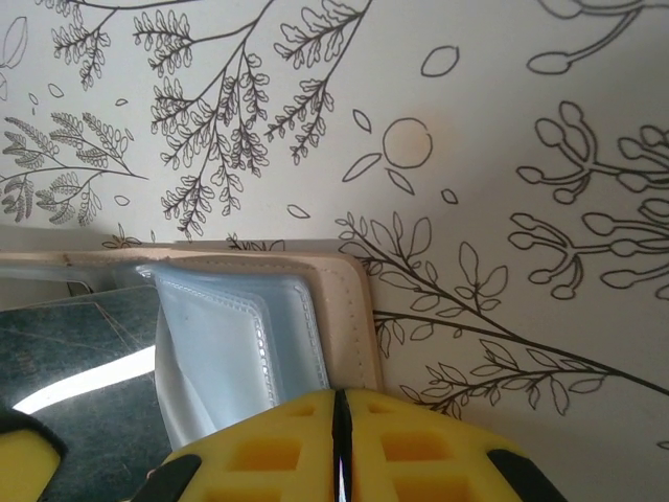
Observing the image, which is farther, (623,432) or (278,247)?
(278,247)

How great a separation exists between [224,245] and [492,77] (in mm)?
69

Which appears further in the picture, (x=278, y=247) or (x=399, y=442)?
(x=278, y=247)

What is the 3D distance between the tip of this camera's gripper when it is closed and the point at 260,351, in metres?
0.023

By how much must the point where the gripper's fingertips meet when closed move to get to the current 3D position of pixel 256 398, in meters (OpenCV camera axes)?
(-0.021, 0.001, 0.009)

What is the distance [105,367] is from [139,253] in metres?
0.036

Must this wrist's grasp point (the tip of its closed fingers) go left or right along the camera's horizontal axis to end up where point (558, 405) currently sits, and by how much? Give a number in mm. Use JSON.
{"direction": "right", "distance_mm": 38}

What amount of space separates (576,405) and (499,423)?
1.5 cm

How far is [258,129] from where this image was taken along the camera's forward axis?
0.086 meters

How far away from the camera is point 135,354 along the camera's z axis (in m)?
0.120

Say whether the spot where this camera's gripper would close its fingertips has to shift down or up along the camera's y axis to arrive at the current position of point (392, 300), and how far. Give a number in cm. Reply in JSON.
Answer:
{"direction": "up", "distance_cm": 2.6}

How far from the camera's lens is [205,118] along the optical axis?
92 mm

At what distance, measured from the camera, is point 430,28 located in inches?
2.51

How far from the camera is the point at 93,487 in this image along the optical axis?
0.435ft

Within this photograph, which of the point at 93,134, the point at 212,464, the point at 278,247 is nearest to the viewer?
the point at 212,464

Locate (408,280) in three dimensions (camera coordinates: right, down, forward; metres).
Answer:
(0.014, 0.006, 0.079)

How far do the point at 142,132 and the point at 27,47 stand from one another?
50 mm

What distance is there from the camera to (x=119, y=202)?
117mm

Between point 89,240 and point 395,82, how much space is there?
11.3 centimetres

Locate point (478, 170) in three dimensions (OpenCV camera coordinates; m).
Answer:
(0.023, -0.013, 0.067)

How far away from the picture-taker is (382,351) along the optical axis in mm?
87

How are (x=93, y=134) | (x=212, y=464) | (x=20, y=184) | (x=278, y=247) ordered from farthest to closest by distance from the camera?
(x=20, y=184), (x=93, y=134), (x=278, y=247), (x=212, y=464)

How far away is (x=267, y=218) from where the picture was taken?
0.092 m

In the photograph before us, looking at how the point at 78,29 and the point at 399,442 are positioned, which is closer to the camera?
the point at 399,442

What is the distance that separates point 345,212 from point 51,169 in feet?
0.352

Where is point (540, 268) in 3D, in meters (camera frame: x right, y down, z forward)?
(0.033, 0.003, 0.066)

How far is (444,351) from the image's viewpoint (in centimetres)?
8.0
